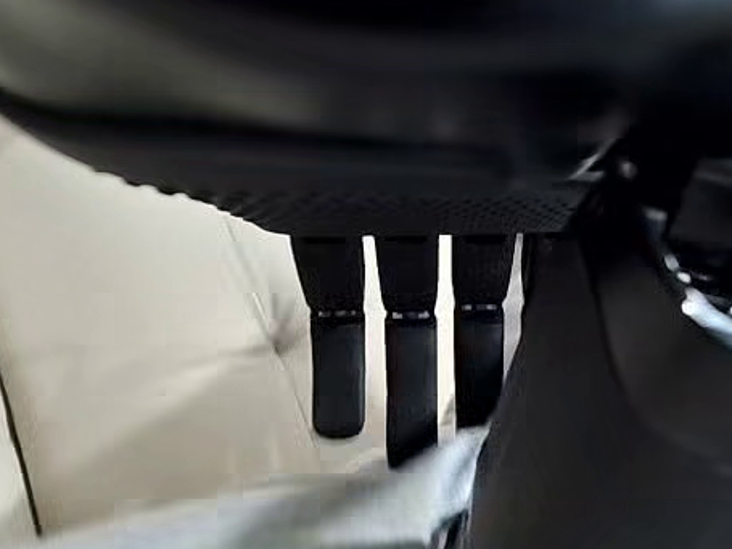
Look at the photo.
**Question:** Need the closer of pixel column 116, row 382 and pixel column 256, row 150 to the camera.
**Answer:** pixel column 256, row 150

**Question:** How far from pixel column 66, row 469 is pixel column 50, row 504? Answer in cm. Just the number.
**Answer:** 2.3

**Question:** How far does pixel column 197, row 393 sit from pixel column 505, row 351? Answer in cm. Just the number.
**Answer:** 31.6

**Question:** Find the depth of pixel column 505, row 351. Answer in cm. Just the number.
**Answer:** 13.5

